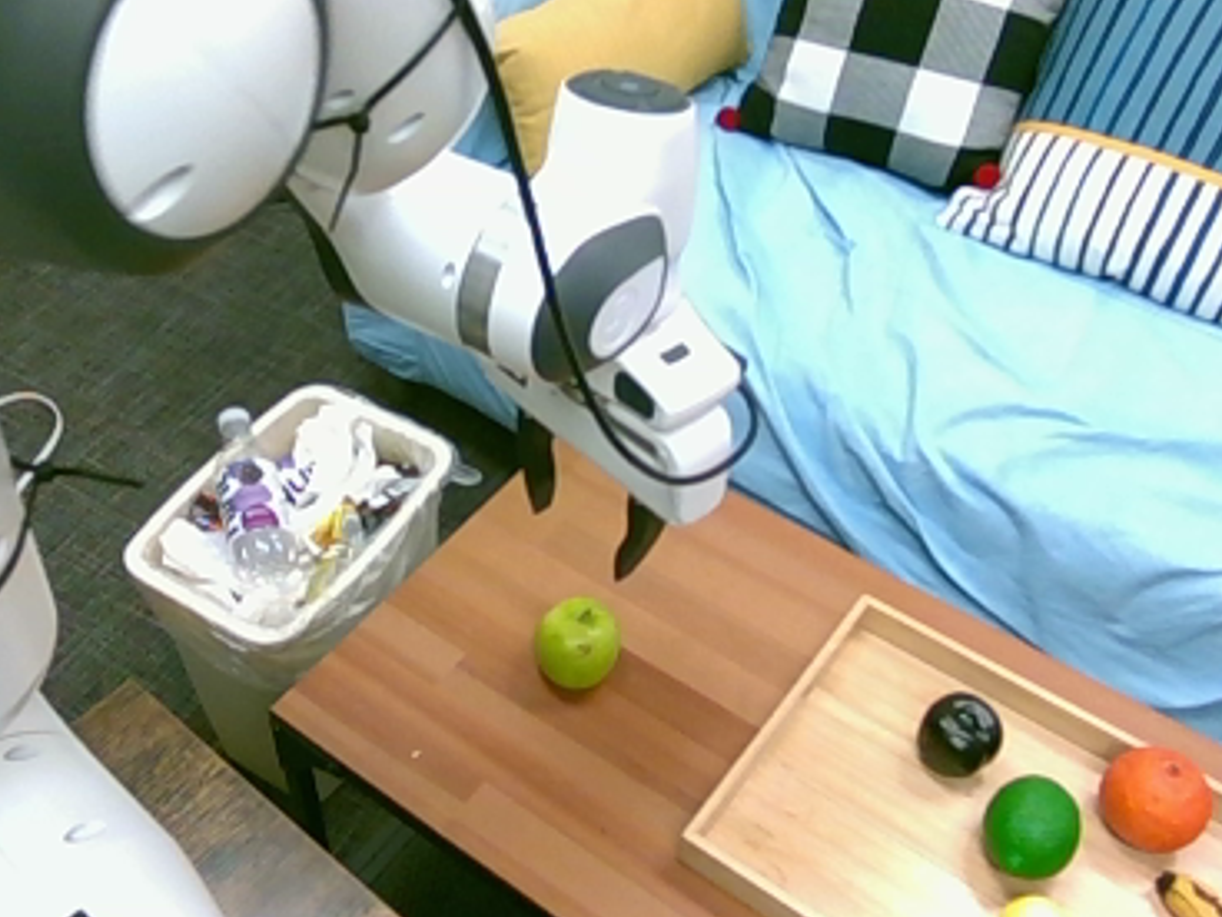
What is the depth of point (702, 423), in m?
0.79
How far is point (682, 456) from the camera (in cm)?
78.4
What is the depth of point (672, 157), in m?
0.71
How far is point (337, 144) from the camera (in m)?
0.48
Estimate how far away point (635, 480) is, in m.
0.84
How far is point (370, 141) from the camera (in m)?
0.48
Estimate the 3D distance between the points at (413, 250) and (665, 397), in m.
0.18
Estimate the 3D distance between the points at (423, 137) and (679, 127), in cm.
26.3
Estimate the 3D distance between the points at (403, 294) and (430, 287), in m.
0.02
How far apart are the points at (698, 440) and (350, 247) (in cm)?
24.0
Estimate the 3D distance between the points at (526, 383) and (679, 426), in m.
0.14
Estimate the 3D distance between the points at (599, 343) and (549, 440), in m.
0.24
